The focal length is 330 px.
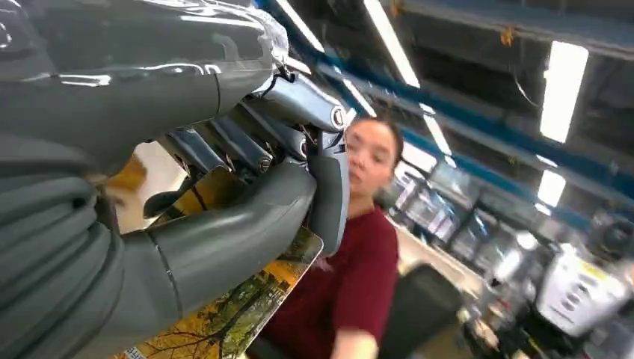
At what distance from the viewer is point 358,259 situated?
693 millimetres
